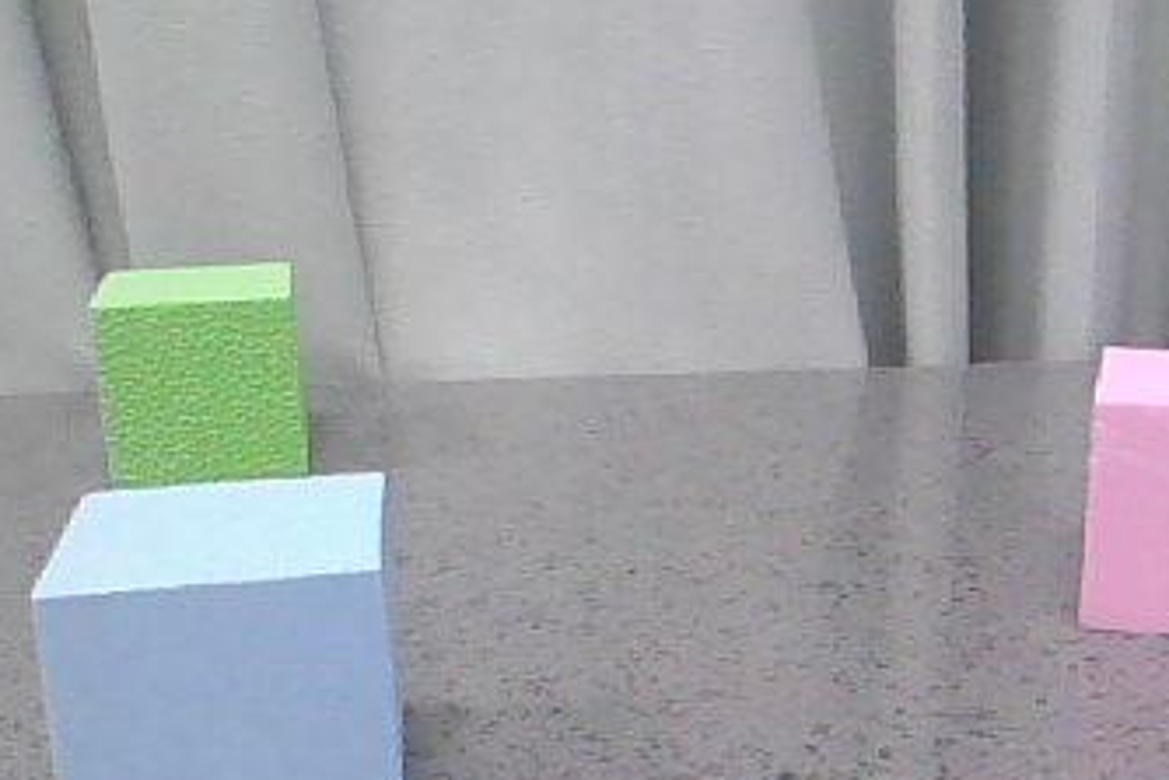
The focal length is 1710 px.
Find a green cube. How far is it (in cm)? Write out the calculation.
Pixel: (201, 372)
Edges: (100, 381), (303, 367)
Size in pixels = sqrt((303 - 100)^2 + (381 - 367)^2) = 203 px
Actual size: about 6.2 cm
Depth = focal length * actual size / size in pixels = 1710 * 6.2 / 203 = 52.2 cm
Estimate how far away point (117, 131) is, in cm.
63.5
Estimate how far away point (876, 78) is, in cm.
68.9
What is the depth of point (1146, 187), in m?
0.72
